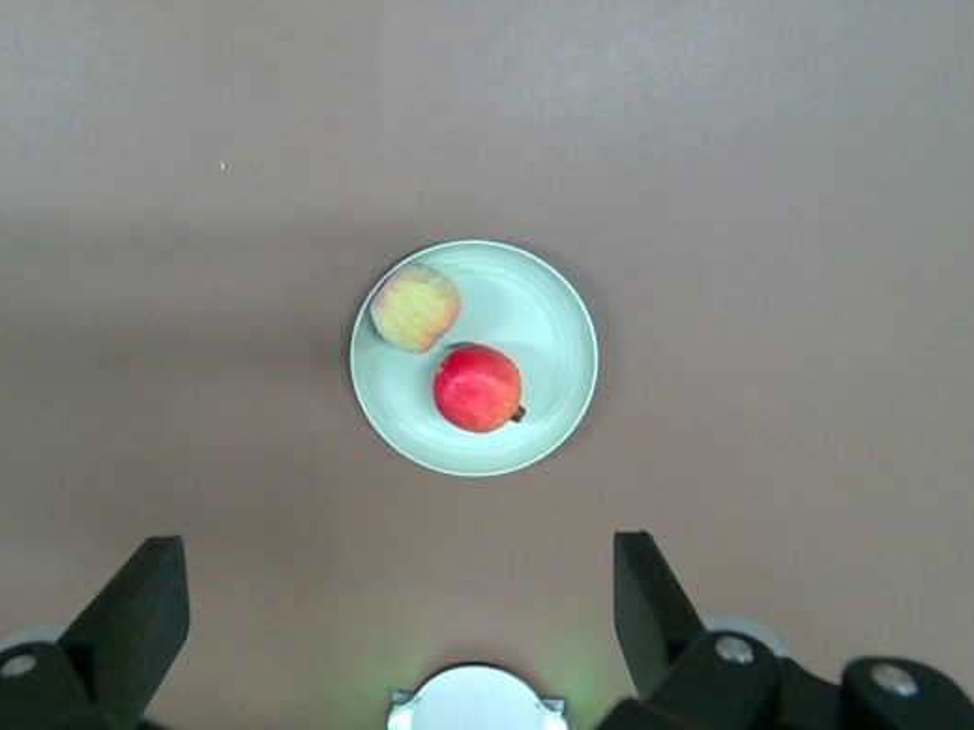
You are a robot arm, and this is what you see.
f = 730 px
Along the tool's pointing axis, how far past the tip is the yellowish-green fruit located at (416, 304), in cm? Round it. 45
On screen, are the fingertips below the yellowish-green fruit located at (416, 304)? yes
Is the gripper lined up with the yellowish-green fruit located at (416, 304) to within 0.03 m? yes
